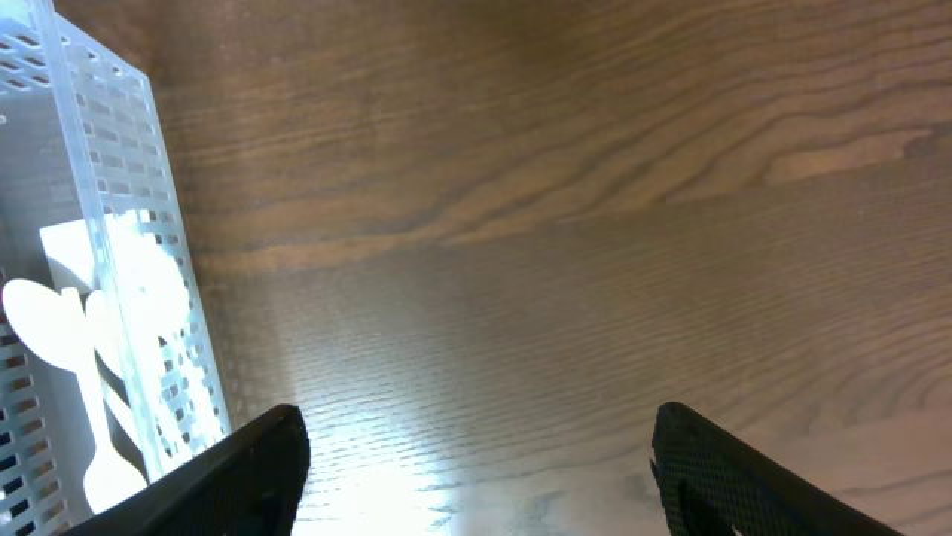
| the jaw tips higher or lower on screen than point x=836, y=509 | Higher |
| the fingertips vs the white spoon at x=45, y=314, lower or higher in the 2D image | Lower |
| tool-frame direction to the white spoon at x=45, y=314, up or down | Down |
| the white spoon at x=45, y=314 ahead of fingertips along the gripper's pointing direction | 173 millimeters |
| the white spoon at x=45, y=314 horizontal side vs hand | Left |
